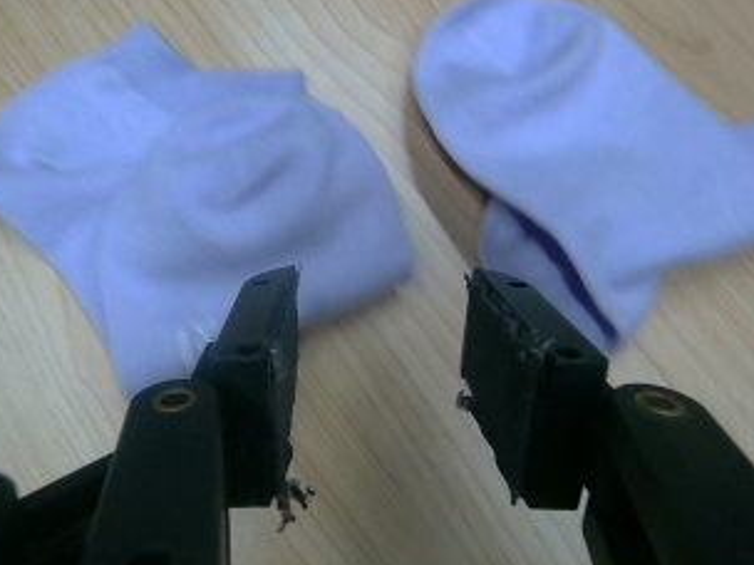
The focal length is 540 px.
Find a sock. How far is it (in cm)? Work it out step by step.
Pixel: (638, 192)
Edge pixels: (425, 39), (695, 262)
Apparent size = sqrt((695 - 425)^2 + (262 - 39)^2) = 350 px
Physical size ≈ 10.5 cm
Depth = focal length * physical size / apparent size = 540 * 10.5 / 350 = 16.2 cm
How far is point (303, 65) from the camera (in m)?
0.178
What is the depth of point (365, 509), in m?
0.146
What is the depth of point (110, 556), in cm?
4.8
